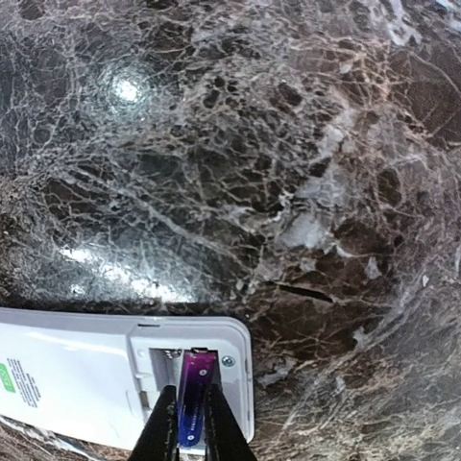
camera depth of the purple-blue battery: 9 cm
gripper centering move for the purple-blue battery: Right by 0 cm; up by 1 cm
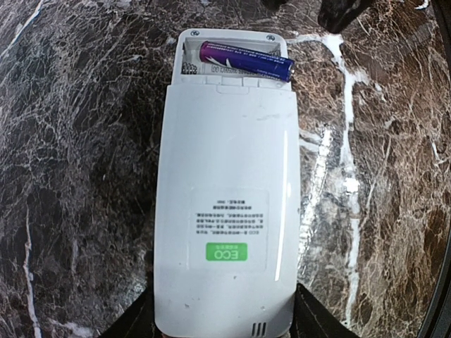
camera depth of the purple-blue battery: 9 cm
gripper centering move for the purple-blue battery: Right by 1 cm; up by 9 cm
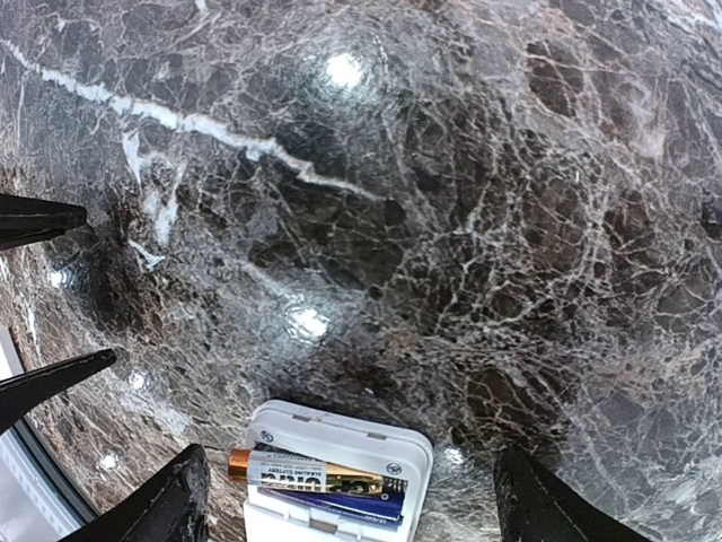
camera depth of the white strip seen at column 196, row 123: 11 cm
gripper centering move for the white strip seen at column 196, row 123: Left by 5 cm; up by 8 cm
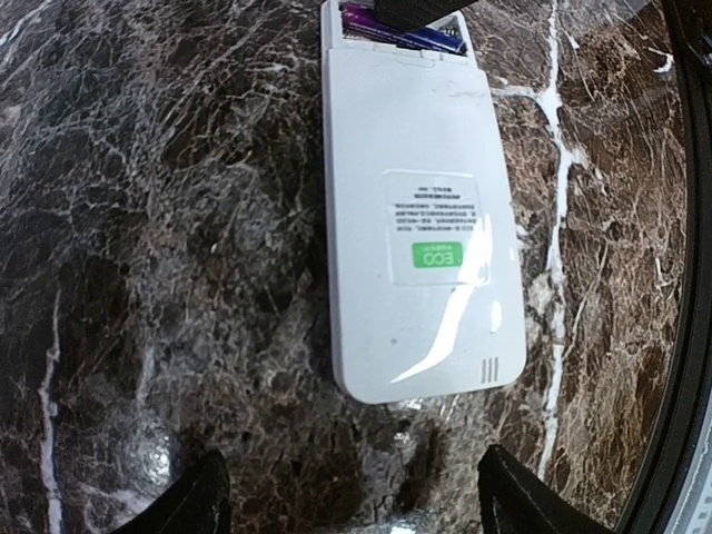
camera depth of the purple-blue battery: 11 cm
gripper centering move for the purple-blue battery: Right by 0 cm; up by 12 cm
